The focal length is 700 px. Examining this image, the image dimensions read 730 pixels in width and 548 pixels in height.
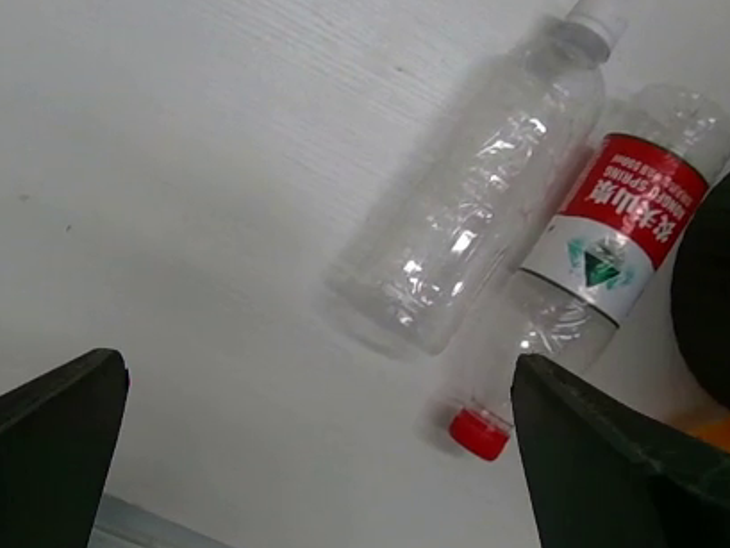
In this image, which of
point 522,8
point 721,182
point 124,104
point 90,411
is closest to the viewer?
point 90,411

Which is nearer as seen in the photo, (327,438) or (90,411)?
(90,411)

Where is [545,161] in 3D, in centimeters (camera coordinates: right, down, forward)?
(10.5, -6.5, 41.4)

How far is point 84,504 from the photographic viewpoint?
12.6cm

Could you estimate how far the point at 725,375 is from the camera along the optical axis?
40.3 cm

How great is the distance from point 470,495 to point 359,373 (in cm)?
10.6

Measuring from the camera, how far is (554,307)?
37.3 centimetres

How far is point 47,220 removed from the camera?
1.222 ft

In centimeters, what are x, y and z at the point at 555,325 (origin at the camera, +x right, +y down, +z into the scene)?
(10.1, 2.7, 37.3)

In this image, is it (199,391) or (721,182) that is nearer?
(199,391)

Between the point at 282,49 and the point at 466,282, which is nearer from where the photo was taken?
the point at 282,49

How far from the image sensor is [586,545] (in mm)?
105

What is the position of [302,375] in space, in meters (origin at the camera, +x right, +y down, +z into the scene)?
(-0.037, 0.059, 0.406)

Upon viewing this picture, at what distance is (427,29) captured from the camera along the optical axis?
395 mm

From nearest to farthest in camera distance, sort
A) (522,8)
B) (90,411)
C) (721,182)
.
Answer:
(90,411) → (522,8) → (721,182)

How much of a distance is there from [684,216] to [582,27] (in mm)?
113

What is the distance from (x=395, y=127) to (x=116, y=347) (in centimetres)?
19.9

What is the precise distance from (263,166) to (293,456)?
169 millimetres

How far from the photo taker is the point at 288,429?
0.409 m

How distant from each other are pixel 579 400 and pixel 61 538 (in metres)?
0.089

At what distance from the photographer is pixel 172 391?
0.394 m

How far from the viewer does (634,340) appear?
0.439 metres

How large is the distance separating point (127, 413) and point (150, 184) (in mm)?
130
